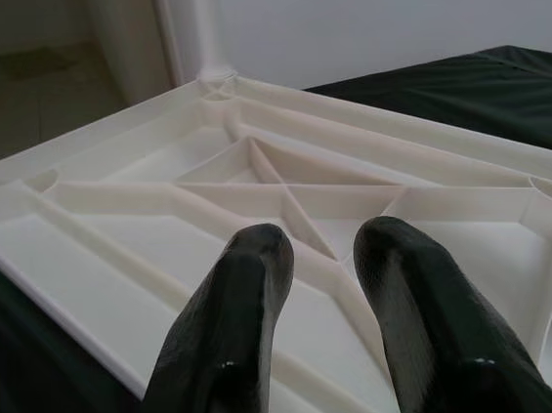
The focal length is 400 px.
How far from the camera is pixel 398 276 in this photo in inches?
2.92

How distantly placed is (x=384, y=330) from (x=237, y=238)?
0.037 metres

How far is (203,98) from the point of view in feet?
1.442

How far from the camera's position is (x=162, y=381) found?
0.060 metres

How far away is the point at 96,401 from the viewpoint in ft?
0.668

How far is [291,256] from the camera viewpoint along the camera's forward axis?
0.095 meters

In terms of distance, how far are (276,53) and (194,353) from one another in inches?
21.93

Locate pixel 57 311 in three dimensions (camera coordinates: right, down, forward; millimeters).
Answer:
(-126, 61, 233)

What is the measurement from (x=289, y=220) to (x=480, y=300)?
185 millimetres

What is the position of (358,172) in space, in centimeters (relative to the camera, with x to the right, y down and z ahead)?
(5.7, -2.4, 27.4)

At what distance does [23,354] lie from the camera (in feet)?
0.748

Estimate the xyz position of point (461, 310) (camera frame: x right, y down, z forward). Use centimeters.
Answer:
(2.9, 1.6, 6.0)

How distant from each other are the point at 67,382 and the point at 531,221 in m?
0.276

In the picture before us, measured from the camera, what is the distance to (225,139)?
0.390 meters

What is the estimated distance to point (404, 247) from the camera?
3.01 inches

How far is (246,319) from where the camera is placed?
0.203ft

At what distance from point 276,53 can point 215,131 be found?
219 millimetres
